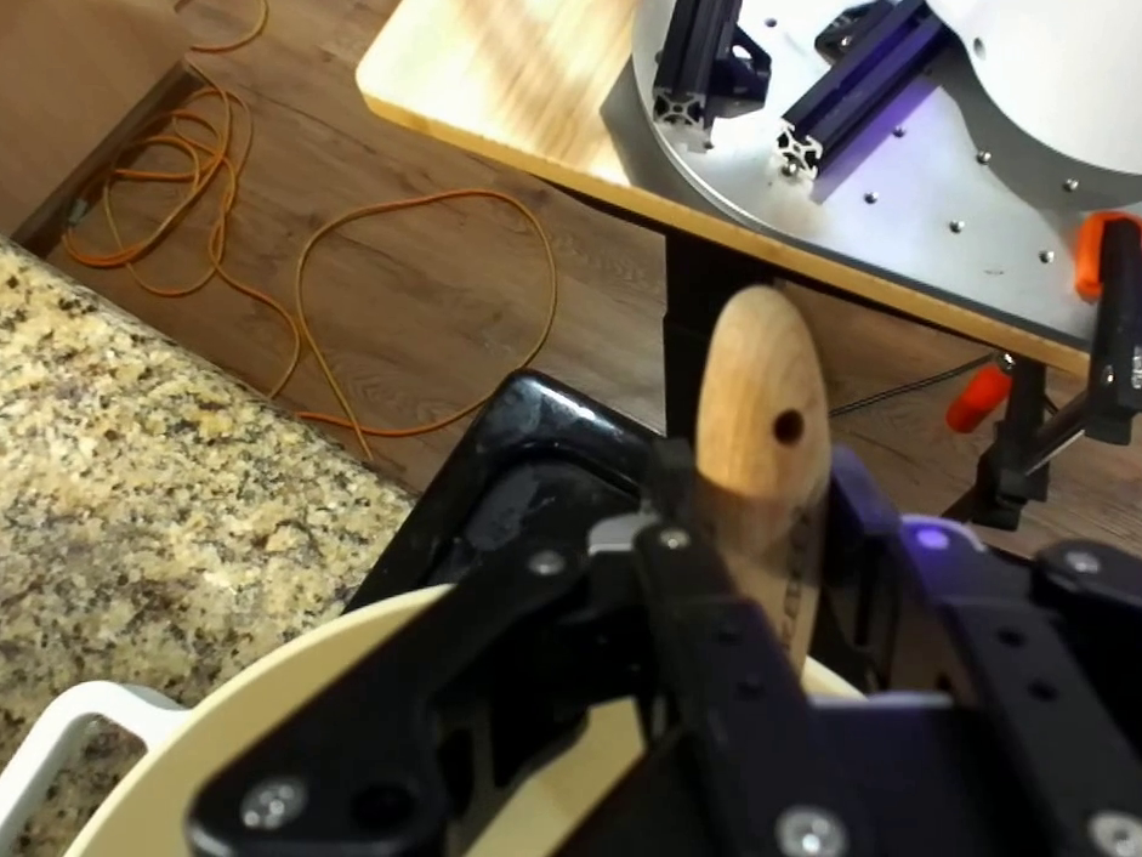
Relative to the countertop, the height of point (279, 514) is 0.0 centimetres.
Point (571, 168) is 3.2 centimetres above the countertop.
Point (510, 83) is 3.4 centimetres above the countertop.
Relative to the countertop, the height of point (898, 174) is 4.3 centimetres.
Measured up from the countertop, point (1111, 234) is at 5.6 centimetres.
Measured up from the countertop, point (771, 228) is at 4.0 centimetres.
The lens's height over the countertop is 39.3 centimetres.
